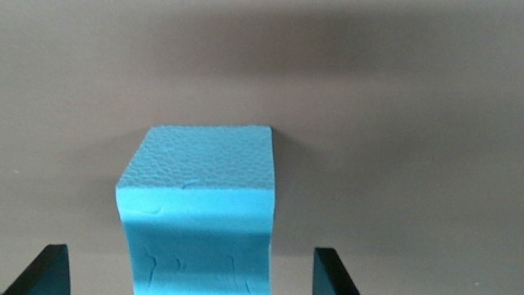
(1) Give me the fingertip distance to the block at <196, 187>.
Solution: 1.1 inches
